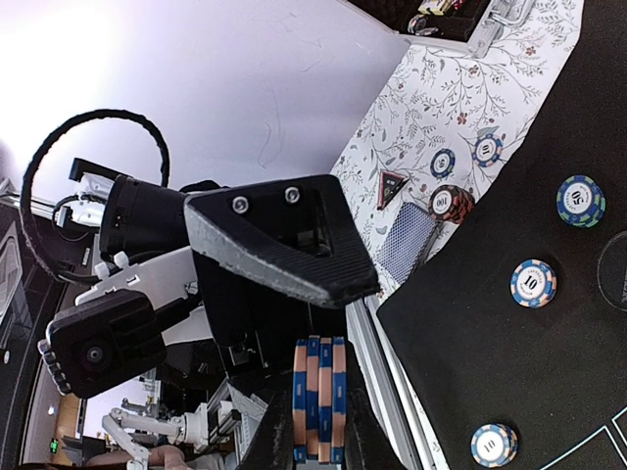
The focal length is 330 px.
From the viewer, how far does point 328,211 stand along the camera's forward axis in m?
0.116

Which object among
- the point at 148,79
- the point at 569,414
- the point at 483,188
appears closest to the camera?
the point at 569,414

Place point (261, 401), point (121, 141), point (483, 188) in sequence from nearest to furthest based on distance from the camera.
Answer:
point (261, 401) < point (483, 188) < point (121, 141)

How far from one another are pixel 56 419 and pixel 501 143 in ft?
13.821

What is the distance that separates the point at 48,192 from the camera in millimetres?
623

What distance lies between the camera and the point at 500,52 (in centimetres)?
33.4

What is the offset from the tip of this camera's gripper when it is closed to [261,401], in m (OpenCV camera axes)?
(-0.024, 0.019, 0.034)

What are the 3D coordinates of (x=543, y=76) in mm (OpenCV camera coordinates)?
(246, -169, 274)

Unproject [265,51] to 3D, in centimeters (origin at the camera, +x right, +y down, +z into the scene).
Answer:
(-9.1, -33.7, 55.1)

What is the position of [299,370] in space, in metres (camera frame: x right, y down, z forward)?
(-0.004, 0.036, 0.082)

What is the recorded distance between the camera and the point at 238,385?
0.138m

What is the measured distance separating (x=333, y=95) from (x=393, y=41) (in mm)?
165

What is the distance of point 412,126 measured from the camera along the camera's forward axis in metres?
0.465

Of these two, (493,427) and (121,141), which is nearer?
(493,427)

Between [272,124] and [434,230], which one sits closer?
[434,230]

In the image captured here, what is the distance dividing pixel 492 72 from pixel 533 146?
0.431 ft

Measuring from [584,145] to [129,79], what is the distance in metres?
0.700

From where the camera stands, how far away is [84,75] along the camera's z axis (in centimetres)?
48.9

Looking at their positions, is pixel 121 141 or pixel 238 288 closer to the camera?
pixel 238 288

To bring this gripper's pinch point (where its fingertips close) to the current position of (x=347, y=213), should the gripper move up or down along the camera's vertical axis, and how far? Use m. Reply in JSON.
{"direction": "up", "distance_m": 0.059}

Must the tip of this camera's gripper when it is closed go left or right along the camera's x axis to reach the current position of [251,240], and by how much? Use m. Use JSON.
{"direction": "left", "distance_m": 0.020}

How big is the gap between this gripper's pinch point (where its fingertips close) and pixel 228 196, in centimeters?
7.8

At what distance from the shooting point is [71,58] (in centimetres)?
45.8

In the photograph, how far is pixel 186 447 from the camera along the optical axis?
3.026 feet

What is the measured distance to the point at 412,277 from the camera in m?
0.366

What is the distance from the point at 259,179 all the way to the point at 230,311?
619 mm

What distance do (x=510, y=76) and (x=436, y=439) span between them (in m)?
0.405
